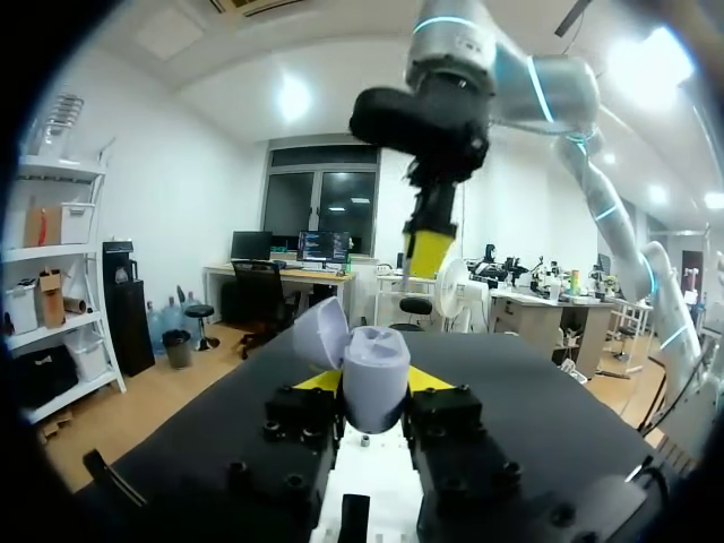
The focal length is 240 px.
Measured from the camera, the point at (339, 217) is 3.0 m away.
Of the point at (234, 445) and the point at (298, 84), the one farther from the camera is the point at (298, 84).
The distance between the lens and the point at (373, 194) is 2.9 m.
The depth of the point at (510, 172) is 2.5 m.
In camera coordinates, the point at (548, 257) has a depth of 2.5 m.
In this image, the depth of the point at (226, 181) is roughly 2.4 m.
